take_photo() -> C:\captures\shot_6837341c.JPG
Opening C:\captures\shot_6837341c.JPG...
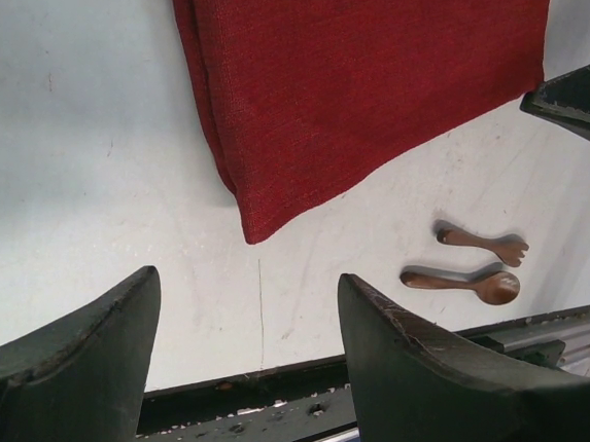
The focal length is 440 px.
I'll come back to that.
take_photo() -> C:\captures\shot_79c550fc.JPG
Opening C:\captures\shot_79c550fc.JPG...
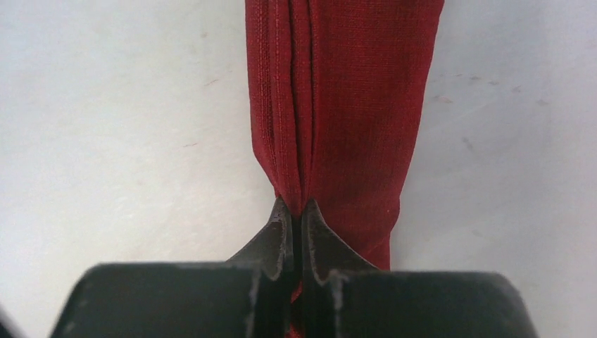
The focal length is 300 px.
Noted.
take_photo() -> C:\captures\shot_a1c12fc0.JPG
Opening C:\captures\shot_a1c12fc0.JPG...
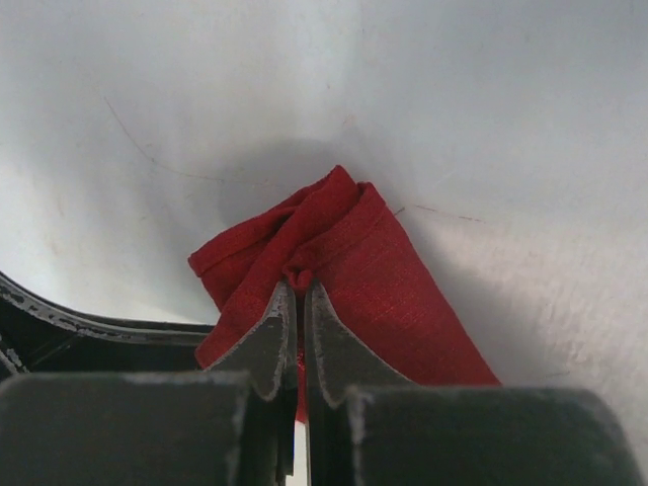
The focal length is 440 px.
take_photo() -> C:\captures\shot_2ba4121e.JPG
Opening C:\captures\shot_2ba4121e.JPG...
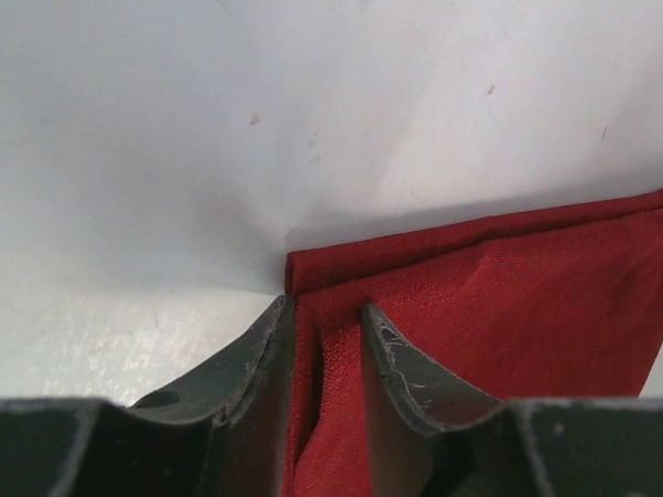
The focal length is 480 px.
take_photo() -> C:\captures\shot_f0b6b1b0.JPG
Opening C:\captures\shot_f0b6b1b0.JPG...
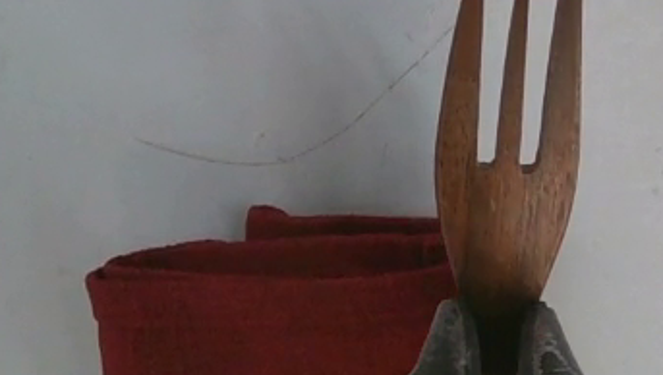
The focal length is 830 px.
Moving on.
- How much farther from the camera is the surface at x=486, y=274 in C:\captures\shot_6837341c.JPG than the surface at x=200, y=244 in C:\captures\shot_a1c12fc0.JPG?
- 7.4 inches
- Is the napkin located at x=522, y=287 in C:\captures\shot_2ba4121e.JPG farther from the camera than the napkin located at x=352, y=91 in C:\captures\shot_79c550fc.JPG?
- yes
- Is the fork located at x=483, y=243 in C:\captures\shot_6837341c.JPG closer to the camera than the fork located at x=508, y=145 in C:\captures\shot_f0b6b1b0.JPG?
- no
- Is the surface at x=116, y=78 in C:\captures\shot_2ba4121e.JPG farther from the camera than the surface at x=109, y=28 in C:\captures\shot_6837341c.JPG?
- no
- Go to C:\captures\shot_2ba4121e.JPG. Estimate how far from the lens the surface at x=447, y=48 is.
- about 5.8 inches
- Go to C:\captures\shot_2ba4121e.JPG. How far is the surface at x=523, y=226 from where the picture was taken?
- about 7.7 inches
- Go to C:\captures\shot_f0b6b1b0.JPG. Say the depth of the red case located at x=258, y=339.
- about 6.6 inches
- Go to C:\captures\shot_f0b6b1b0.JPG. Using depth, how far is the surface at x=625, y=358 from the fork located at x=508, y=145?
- about 2.9 inches
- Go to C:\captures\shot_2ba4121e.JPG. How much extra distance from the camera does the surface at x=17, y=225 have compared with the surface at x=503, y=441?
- about 3.0 inches
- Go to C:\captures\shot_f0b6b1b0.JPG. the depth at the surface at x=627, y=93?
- about 6.5 inches
